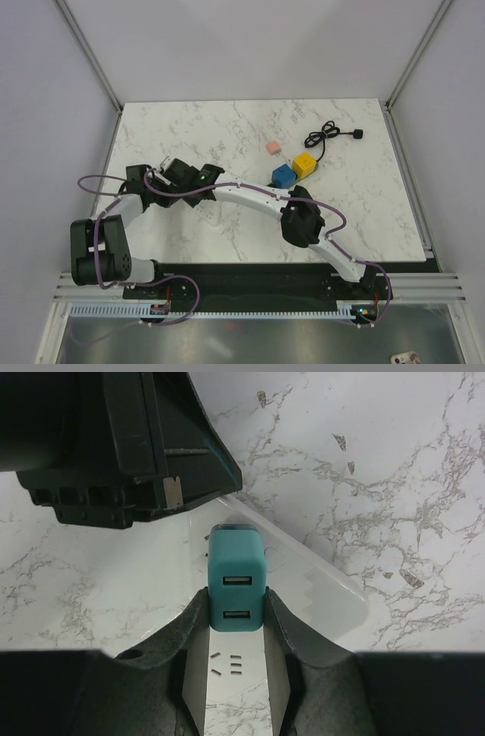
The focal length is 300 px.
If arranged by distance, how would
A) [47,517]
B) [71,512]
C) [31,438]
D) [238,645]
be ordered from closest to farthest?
[31,438], [71,512], [47,517], [238,645]

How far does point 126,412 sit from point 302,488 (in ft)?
0.497

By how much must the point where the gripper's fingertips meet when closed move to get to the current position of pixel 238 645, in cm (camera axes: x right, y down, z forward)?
(0.0, 5.3, 9.1)

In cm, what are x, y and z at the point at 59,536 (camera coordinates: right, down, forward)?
(-12.7, -1.3, 20.6)

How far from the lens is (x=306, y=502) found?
0.218 metres

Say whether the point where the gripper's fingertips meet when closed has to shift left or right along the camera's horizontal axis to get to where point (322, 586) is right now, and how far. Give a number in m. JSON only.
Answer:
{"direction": "right", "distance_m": 0.061}

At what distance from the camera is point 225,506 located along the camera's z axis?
209 millimetres

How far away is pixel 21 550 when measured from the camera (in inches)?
8.09

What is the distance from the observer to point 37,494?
0.403 ft

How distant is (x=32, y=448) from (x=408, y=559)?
0.250 metres

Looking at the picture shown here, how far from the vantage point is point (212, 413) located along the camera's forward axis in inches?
7.73

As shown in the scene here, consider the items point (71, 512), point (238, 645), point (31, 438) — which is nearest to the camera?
point (31, 438)

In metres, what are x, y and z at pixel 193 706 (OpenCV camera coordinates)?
(-0.013, 0.042, 0.081)

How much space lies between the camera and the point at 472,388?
0.209 metres

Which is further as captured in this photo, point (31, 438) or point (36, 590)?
point (36, 590)

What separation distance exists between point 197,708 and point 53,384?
100mm

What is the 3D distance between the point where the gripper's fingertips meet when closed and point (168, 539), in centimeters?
8.8

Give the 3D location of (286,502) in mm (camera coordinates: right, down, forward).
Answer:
(33, -38, 216)

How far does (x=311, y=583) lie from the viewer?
0.213 meters

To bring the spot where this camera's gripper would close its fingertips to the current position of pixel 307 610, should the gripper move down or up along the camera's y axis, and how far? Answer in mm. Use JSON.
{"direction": "down", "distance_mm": 21}

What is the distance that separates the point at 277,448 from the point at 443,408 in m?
0.123

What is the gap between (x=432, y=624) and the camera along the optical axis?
0.255m

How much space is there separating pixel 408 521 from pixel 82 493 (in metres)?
0.224

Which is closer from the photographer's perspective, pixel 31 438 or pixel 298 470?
pixel 31 438

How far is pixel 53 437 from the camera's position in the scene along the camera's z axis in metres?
0.085

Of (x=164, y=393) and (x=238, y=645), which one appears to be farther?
(x=238, y=645)

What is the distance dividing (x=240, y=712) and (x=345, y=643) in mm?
109
